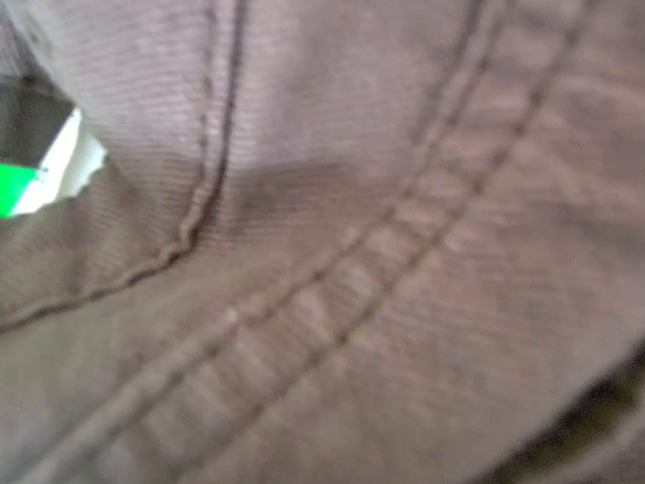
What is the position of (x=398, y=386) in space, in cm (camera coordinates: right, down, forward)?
(1.5, 2.7, 7.8)

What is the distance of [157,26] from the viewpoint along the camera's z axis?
62 millimetres

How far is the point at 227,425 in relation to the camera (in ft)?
0.25

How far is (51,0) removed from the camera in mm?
64

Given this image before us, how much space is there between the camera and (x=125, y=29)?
0.209 ft

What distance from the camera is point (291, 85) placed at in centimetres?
6.5

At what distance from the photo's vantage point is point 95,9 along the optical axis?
0.06 meters

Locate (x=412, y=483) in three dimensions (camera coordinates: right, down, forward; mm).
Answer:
(18, 44, 78)

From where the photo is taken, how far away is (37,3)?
0.07 metres

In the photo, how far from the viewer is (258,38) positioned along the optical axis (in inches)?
2.38

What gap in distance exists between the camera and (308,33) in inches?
2.36
